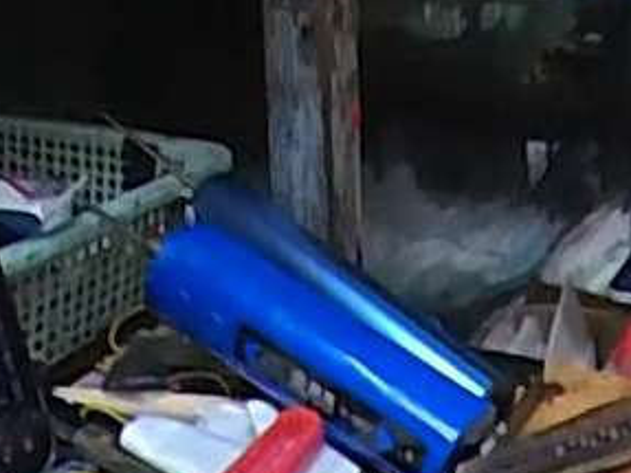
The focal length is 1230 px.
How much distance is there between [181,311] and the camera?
0.438m

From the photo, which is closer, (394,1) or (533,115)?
(394,1)

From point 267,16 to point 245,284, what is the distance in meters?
0.110

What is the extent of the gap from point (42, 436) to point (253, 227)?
11.7 cm

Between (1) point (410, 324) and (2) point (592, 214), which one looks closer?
(1) point (410, 324)

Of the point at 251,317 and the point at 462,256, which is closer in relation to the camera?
the point at 251,317

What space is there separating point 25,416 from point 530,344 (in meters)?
0.381

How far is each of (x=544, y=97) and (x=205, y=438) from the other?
24.68 inches

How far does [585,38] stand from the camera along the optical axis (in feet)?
3.159

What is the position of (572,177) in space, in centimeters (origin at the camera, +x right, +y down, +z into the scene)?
(22.3, -5.1, 106.8)

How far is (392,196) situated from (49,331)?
52.4 cm

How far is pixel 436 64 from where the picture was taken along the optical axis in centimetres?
93.9

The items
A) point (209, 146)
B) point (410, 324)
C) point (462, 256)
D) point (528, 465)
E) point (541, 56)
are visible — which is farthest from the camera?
point (541, 56)

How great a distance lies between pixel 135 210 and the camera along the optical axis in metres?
0.500

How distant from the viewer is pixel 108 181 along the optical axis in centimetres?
59.3

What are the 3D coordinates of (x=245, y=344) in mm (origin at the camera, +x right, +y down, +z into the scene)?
(-24, 37, 425)

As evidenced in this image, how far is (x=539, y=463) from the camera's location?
0.415 m

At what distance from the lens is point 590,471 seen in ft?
1.375

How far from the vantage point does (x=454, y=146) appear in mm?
1005

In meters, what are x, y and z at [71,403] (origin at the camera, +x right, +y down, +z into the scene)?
(-0.090, 0.062, 0.451)

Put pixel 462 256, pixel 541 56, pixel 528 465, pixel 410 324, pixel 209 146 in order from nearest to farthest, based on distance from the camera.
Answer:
1. pixel 528 465
2. pixel 410 324
3. pixel 209 146
4. pixel 462 256
5. pixel 541 56

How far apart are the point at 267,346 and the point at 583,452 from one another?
11.6 centimetres

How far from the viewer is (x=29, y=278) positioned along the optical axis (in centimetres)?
46.0
